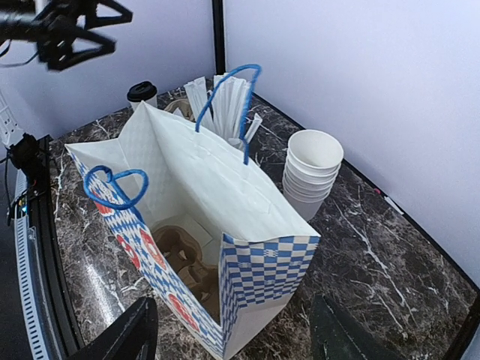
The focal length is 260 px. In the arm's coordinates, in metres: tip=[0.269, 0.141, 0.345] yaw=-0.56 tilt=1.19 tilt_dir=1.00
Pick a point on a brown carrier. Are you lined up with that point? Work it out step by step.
Brown carrier: pixel (183, 263)
Spot straight below the gripper: (232, 356)
Gap right in the image ≈ -0.089 m
Gap up in the image ≈ 0.165 m
Image right, in the arm's axes = (cos(yaw), sin(yaw)) = (cos(-0.56), sin(-0.56)) = (0.847, -0.531)
Image up, in the arm's axes = (-sin(yaw), cos(yaw)) = (0.531, 0.847)
Move = gap right × image right + gap up × image up = -0.089 × (0.847, -0.531) + 0.165 × (0.531, 0.847) = (0.012, 0.187) m
Goal = tip + move = (0.269, 0.141) + (0.012, 0.187) = (0.281, 0.328) m
Distance to move = √(0.012² + 0.187²) = 0.187 m
Lined up (within 0.02 m)? 0.187 ≥ 0.02, so no
